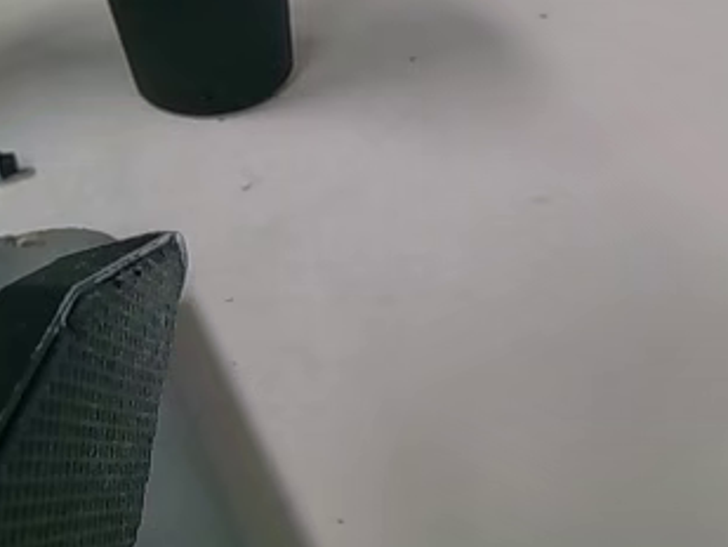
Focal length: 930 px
1. Of the two, the surface at x=630, y=545 and the surface at x=672, y=126, which one is farther back?
surface at x=672, y=126
2. i need the depth for the surface at x=547, y=38
Measure in inches.
14.7
3. how far apart the surface at x=672, y=126 and the surface at x=109, y=345
Measure in inches.
10.9
4. The surface at x=64, y=156 is how far from the camera? Measure in inches.
12.8
5. need distance the surface at x=644, y=512 to the surface at x=64, y=156
Measure in inches.
8.8
6. What distance separates the surface at x=547, y=38 from the surface at x=613, y=411? Measure in inches.
7.8
7. Say whether the surface at x=109, y=345 is located less than 4 in from the camera that shot this.
Yep.
8. What distance separates the surface at x=644, y=512 from the camera? Measure in inches.
8.0
